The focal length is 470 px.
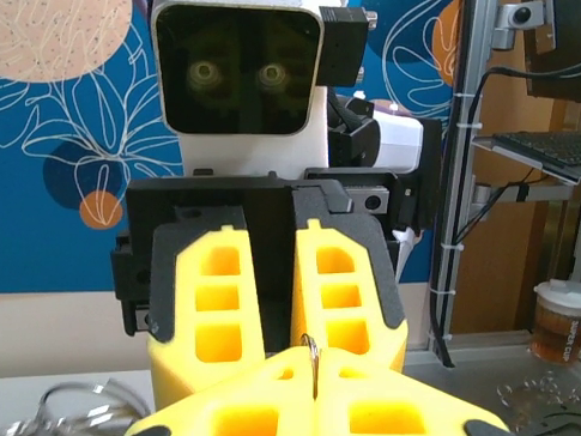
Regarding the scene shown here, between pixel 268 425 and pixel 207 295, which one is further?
pixel 207 295

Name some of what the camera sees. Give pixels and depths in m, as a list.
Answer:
- plastic cup (560, 319): 0.784 m

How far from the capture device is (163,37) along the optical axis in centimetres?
12.4

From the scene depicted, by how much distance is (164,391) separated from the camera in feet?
0.349

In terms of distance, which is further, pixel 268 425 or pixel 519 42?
pixel 519 42

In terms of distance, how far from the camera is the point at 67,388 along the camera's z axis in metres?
0.719

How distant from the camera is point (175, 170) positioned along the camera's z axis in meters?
0.716

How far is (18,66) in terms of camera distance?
64.8 centimetres

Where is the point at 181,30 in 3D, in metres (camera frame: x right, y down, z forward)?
(-0.028, -0.049, 0.121)

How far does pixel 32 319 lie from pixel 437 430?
0.820 m

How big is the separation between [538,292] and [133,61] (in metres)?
0.756

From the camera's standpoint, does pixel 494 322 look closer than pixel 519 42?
No

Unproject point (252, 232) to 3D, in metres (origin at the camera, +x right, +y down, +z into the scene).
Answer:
(-0.012, 0.005, 0.156)

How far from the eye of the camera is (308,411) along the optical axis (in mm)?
69

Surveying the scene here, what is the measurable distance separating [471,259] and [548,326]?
249 mm

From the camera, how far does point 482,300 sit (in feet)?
3.498

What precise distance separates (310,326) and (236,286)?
0.071ft

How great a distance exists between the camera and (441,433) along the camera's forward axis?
62mm
